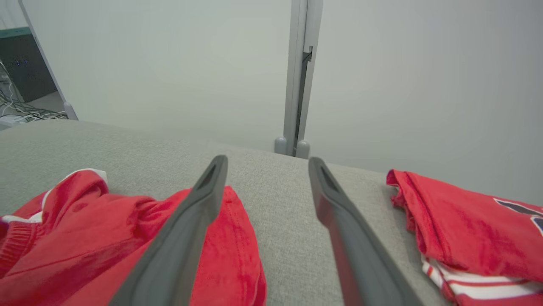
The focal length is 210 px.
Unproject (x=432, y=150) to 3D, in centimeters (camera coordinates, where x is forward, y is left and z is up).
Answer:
(53.9, -42.7, -0.1)

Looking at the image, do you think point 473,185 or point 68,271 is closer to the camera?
point 68,271

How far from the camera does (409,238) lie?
0.221 m

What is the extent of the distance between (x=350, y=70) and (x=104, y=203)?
0.527 meters

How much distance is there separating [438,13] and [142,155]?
616 millimetres

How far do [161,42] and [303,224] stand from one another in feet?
2.180

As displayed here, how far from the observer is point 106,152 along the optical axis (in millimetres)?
346

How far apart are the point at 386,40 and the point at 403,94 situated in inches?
5.18

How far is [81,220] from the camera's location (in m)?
0.146

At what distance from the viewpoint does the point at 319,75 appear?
1.742 feet

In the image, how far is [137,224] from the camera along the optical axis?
0.152 metres

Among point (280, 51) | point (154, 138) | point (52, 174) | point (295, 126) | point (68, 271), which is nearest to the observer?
point (68, 271)

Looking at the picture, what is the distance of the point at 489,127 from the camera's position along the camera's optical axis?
1.544 feet

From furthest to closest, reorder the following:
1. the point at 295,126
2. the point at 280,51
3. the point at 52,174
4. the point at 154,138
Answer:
the point at 295,126, the point at 280,51, the point at 154,138, the point at 52,174

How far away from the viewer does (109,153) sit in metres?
0.341

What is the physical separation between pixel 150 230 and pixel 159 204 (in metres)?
0.023

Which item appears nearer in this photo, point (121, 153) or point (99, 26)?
point (121, 153)

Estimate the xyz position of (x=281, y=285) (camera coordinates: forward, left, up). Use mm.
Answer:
(174, -10, -114)

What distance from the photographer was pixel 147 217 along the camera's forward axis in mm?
160

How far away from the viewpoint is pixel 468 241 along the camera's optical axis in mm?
187

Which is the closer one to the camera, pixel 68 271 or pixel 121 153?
pixel 68 271

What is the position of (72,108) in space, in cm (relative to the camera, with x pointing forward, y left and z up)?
(91.8, 89.8, 18.9)

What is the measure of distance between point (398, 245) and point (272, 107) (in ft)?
1.558
